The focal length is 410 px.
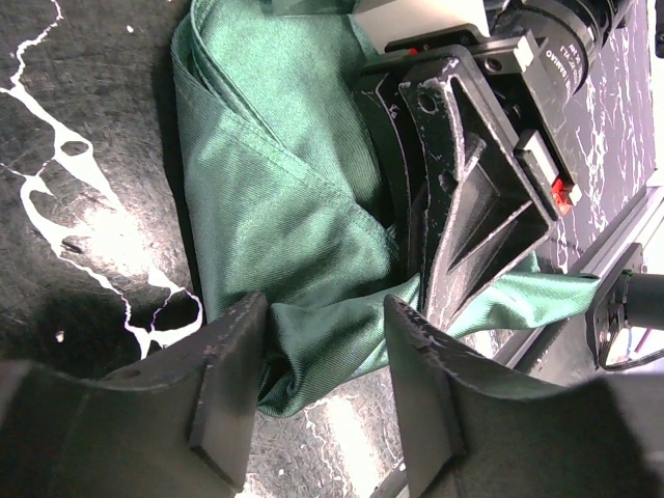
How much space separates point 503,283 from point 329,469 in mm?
138

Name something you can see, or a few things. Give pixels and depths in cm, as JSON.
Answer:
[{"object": "black marbled table", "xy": [73, 239], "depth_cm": 12.2}]

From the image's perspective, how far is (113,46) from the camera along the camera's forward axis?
12.8 cm

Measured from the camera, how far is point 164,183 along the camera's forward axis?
13.9 cm

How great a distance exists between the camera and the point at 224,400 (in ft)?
0.26

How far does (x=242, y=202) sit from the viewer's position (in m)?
0.15

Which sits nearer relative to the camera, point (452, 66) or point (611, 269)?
point (452, 66)

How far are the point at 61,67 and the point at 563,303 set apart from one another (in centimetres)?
26.6

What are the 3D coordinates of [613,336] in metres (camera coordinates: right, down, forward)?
(0.308, 0.092, 0.440)

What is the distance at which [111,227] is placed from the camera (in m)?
0.13

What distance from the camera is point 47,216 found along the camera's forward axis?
11.8 cm

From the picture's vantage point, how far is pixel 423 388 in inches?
3.34

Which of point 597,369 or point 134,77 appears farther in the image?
point 597,369

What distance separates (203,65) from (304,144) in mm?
52

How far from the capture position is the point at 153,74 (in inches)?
5.35

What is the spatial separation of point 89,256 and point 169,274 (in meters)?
0.03

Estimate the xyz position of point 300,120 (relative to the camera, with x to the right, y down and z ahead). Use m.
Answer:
(-0.014, -0.057, 0.175)

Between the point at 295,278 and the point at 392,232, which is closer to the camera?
the point at 295,278
